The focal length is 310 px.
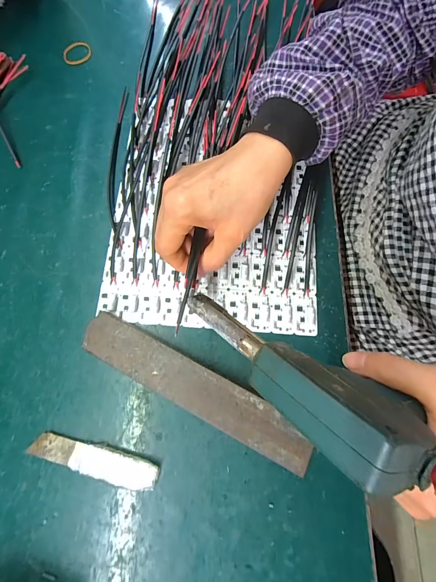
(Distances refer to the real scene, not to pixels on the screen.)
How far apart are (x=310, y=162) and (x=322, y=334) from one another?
154 millimetres

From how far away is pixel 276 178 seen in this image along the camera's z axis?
0.703 feet

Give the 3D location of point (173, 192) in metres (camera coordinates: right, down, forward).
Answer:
(-0.031, -0.075, 0.213)

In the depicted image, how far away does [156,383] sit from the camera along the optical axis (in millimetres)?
272

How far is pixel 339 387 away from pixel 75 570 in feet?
0.806

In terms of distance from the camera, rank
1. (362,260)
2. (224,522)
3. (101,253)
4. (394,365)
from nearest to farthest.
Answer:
1. (394,365)
2. (224,522)
3. (101,253)
4. (362,260)

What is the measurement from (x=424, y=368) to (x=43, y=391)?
290 mm

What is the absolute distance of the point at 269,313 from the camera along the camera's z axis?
0.282 metres

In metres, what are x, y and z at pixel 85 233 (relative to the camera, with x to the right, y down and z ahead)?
(-0.131, -0.063, 0.305)

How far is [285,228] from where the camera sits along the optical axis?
11.47 inches

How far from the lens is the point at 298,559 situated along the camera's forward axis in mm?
269

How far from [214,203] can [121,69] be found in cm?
25.6

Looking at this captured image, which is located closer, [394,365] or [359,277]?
[394,365]

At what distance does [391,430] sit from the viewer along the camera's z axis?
15.0 centimetres

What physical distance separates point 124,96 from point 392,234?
328mm

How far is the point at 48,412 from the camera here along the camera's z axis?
0.941ft

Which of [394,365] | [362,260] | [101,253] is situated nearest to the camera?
[394,365]

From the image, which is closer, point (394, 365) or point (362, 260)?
point (394, 365)

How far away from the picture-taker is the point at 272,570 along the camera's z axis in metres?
0.269

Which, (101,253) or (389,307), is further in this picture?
(389,307)

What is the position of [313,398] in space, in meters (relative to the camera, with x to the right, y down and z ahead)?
(0.048, 0.049, 0.170)

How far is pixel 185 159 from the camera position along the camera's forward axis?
1.000 feet

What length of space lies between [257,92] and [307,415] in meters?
0.238
